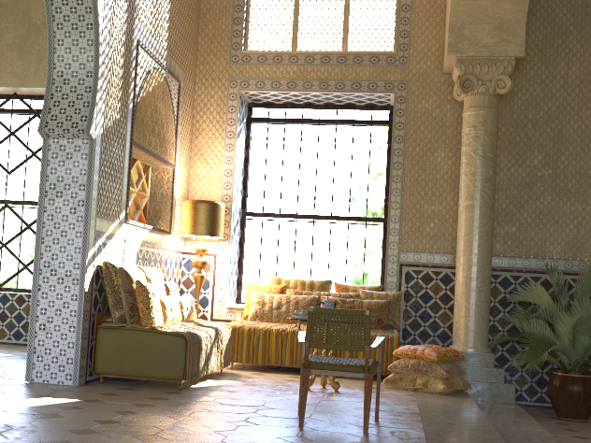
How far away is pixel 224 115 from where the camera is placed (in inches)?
603

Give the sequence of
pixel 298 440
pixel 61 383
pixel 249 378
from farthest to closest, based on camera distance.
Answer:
1. pixel 249 378
2. pixel 61 383
3. pixel 298 440

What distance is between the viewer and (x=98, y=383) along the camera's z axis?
34.6ft

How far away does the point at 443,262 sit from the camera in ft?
48.0

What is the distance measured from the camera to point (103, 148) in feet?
35.2

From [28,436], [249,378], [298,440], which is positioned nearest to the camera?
[28,436]

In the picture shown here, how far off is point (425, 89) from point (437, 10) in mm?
1422

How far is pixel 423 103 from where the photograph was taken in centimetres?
1492

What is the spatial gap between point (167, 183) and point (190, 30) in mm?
2927

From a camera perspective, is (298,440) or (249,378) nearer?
(298,440)

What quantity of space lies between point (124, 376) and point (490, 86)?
25.0 feet

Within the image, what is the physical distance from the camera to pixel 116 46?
36.3 ft

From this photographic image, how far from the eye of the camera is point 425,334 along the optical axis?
47.8 ft

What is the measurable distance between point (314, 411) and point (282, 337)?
4.14m

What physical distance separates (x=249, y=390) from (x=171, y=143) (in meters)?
4.91

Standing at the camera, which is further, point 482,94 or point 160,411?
point 482,94

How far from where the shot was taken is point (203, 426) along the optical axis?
786cm

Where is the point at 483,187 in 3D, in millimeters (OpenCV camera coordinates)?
(3056, -551, 13763)

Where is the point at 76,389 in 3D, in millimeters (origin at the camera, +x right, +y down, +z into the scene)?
(-2660, 2037, 9843)

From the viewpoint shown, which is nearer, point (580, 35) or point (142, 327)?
point (142, 327)

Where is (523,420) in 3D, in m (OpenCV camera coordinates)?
(3.03, 2.66, 11.24)

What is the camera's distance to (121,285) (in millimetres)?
10710

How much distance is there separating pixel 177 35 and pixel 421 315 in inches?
252
